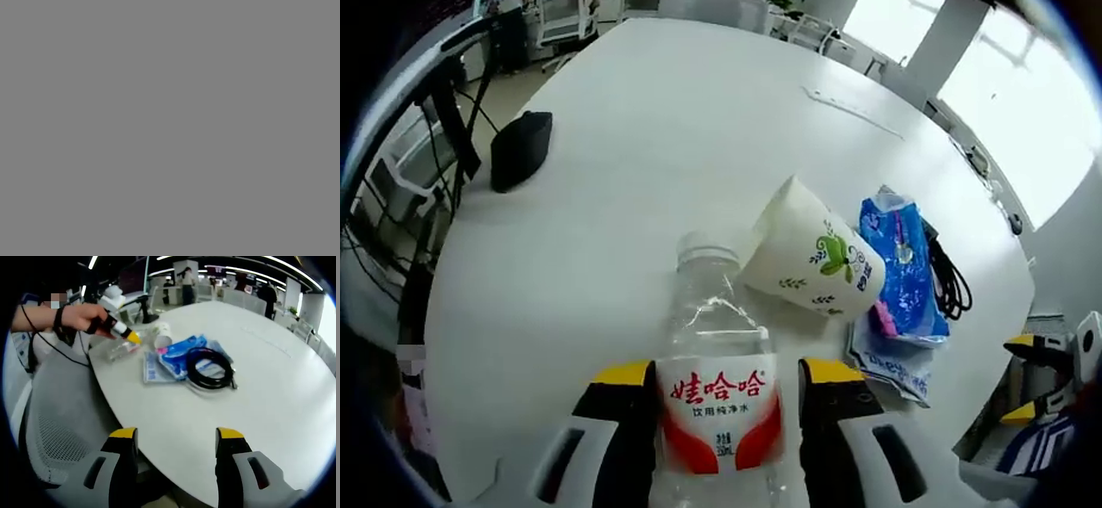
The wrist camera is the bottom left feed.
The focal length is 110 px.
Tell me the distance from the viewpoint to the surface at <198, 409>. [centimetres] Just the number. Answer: 19.2
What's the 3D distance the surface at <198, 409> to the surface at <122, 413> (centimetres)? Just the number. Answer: 14.5
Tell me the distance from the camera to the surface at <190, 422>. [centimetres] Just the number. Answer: 17.7
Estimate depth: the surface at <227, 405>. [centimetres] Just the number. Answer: 18.9
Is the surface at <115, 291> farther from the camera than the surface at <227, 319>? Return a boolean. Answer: False
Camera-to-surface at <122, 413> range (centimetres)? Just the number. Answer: 19.6
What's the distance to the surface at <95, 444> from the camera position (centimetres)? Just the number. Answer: 15.8
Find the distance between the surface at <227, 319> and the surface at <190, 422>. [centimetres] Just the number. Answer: 56.1
